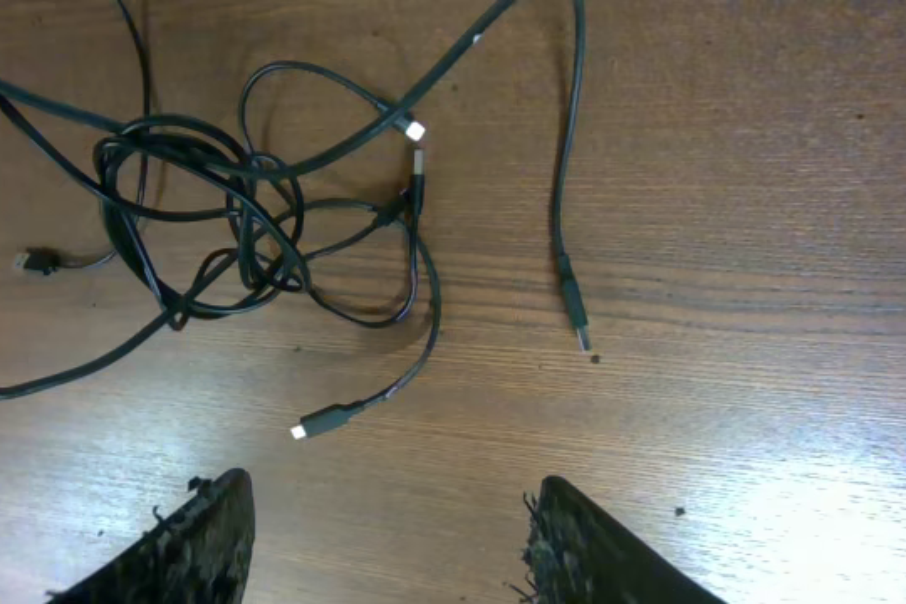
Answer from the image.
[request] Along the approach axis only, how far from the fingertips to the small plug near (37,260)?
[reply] roughly 26.9 centimeters
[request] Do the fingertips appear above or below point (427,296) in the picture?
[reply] below
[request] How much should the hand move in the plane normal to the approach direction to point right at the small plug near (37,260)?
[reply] 24.6 centimeters left, 5.6 centimeters down
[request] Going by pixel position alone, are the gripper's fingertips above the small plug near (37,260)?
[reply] no
